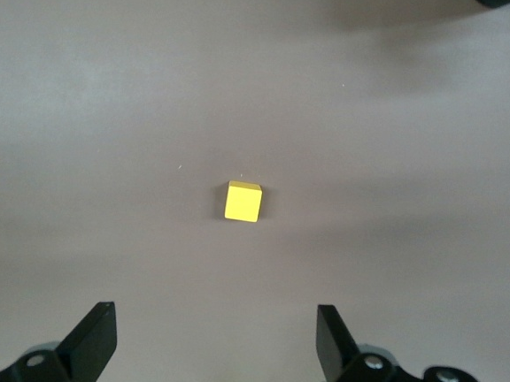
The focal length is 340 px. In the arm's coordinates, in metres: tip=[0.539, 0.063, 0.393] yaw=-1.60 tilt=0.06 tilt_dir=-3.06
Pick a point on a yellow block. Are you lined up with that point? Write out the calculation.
Yellow block: pixel (244, 195)
Where the gripper would land: (231, 188)
Offset right in the picture ≈ 0.020 m
Offset up in the picture ≈ -0.010 m
Picture right, in the arm's axes = (cos(yaw), sin(yaw)) = (cos(-1.60), sin(-1.60)) = (-0.029, -1.000)
Picture up, in the arm's axes = (-sin(yaw), cos(yaw)) = (1.000, -0.029)
Move = offset right × picture right + offset up × picture up = 0.020 × (-0.029, -1.000) + (-0.010) × (1.000, -0.029) = (-0.011, -0.020) m
Goal = tip + move = (0.539, 0.063) + (-0.011, -0.020) = (0.528, 0.043) m
Distance to move = √((-0.011)² + (-0.020)²) = 0.023 m
Lined up (within 0.02 m)? 0.023 ≥ 0.02, so no
